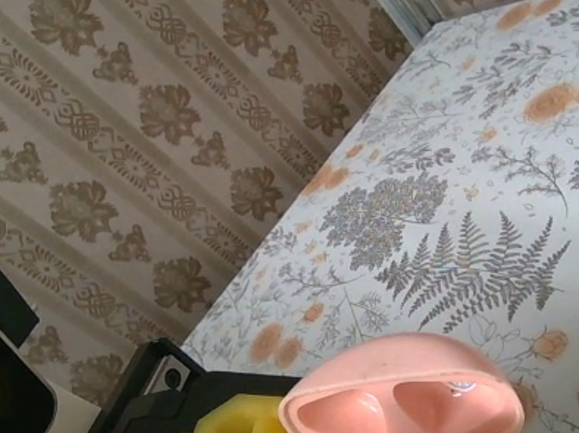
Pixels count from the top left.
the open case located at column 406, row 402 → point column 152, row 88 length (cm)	60.7
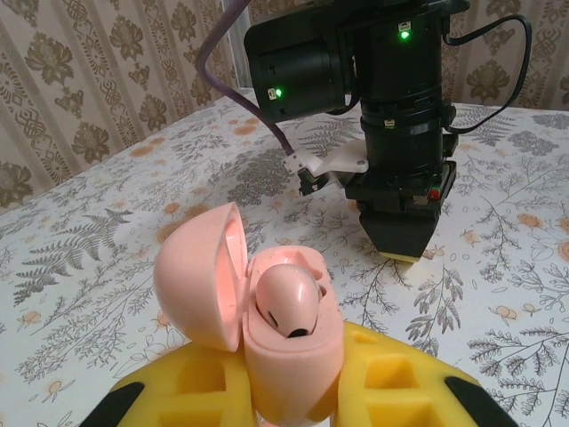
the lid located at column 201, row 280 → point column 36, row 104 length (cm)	61.0
